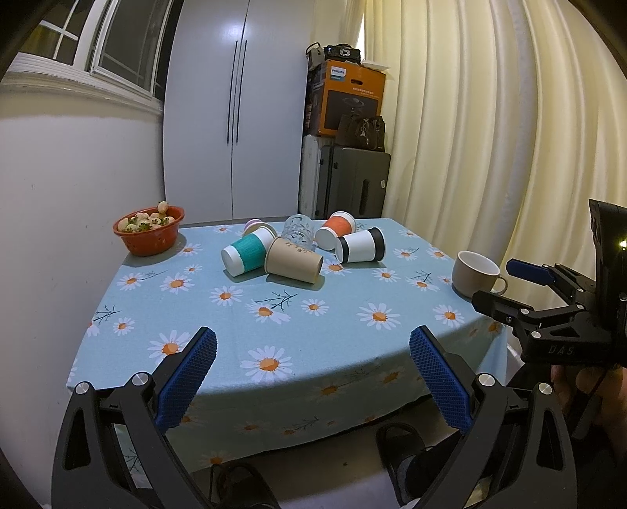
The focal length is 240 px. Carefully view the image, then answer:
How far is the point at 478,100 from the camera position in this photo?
0.712m

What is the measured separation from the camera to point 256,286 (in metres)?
0.407

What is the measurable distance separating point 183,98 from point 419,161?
156.3cm

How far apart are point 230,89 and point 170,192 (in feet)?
2.791

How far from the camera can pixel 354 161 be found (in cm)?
129.7

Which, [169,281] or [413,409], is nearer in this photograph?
[169,281]

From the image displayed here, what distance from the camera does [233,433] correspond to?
26.9 cm

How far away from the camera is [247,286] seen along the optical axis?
1.328 ft

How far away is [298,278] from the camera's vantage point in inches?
16.36

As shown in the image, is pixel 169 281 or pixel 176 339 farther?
pixel 169 281

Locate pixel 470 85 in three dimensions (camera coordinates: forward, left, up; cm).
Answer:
(71.0, -72.5, 81.6)

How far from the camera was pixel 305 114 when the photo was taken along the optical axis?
1.561 metres

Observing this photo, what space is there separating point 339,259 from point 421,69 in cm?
132.1

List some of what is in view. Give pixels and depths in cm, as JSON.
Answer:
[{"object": "red bowl", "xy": [151, 233], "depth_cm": 40.9}]

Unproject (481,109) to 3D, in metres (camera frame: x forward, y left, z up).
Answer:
(0.722, -0.747, 0.678)

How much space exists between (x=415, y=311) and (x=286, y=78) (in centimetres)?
172.8

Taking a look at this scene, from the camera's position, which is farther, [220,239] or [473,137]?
[473,137]

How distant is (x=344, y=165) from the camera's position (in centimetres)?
130.2
